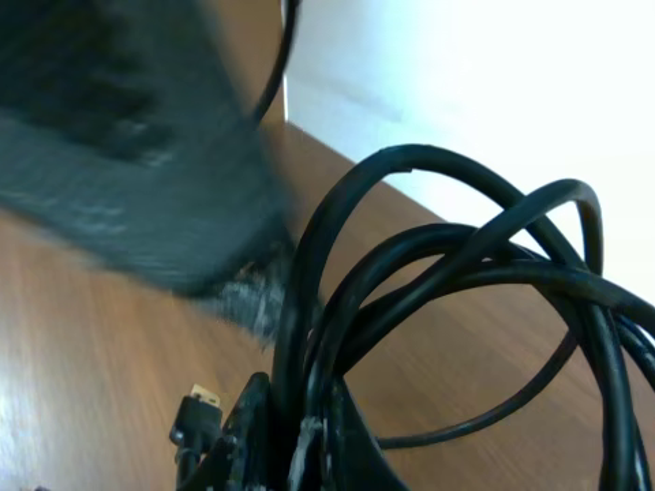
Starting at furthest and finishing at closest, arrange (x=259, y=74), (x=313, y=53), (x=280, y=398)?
(x=259, y=74) > (x=313, y=53) > (x=280, y=398)

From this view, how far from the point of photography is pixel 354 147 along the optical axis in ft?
2.872

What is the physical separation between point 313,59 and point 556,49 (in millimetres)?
530

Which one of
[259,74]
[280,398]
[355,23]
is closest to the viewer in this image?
[280,398]

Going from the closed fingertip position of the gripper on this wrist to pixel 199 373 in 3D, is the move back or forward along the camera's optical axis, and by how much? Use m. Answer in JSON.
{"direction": "forward", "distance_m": 0.353}

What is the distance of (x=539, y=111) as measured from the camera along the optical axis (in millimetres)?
534

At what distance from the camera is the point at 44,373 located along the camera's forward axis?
0.436 meters

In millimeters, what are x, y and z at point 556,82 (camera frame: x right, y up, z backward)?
(255, 182, -508)

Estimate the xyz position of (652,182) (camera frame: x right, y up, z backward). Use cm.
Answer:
(32.0, 6.3, -45.4)

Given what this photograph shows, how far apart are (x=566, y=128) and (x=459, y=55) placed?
183 millimetres

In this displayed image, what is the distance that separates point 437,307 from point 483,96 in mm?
285

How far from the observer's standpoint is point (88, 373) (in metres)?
0.439

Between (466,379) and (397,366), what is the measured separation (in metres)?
0.068

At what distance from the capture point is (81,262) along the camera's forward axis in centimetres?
59.0

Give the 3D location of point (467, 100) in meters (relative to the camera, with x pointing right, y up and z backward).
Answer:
(0.190, 0.199, -0.617)

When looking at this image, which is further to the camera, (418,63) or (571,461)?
(418,63)

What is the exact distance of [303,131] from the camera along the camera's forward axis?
1.030m

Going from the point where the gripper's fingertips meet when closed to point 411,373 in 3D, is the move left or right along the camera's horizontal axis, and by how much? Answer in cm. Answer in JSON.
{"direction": "right", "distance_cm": 9.2}

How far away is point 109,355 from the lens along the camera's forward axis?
46.0 cm

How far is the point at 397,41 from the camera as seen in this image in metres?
0.698

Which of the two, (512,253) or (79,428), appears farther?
(79,428)

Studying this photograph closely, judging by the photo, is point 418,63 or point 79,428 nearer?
point 79,428

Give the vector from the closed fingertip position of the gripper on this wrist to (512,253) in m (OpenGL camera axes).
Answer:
(0.049, 0.033, -0.010)

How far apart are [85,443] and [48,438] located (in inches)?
1.39

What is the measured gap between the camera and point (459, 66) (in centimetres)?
61.3

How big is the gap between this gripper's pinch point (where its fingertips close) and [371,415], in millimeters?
350

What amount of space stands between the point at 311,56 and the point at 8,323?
0.729 metres
